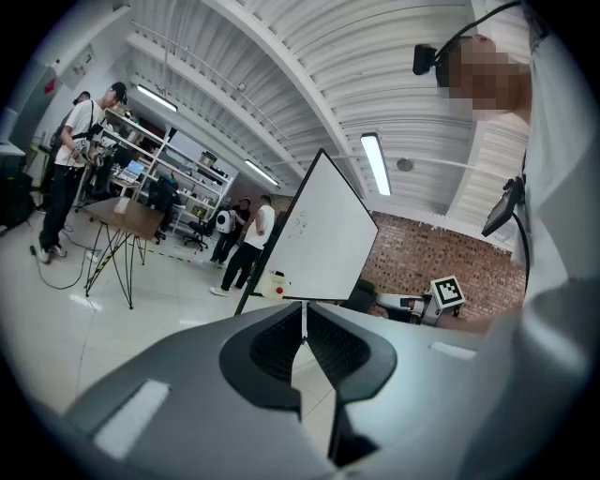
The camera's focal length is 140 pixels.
Query: Estimate how far from the lens pixel column 351, row 263 is. Answer in metres. Number only.
Result: 1.21
Query: How far is pixel column 358, row 122 from me, looking through this camera, in metres? Number only.
Result: 1.41
Query: Please verify whether the lens is less than 0.68 meters from pixel column 342, row 258. Write 1 for yes and 0 for no.
Result: 0
Query: I want to know how far pixel column 277, row 141 is from the camera. Answer in metres. Number only.
Result: 2.52
Query: Taking depth into account, what's the distance between pixel column 205, row 242 and pixel column 378, row 245, in metres? Number only.
Result: 4.10
